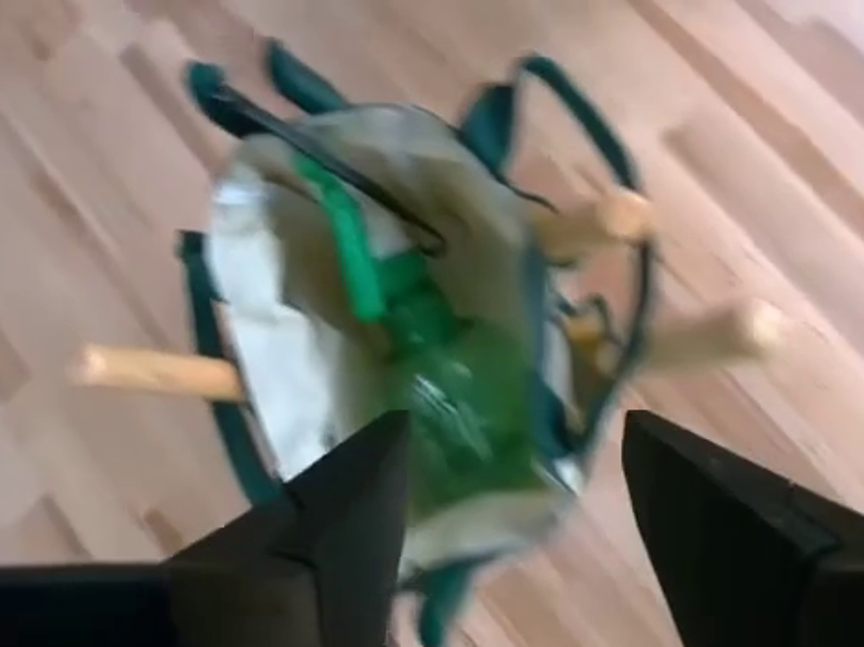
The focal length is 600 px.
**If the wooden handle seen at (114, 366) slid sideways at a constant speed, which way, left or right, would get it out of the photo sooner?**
left

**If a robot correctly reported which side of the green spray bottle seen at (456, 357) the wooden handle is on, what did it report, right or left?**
left

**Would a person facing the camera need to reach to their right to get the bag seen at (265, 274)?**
yes

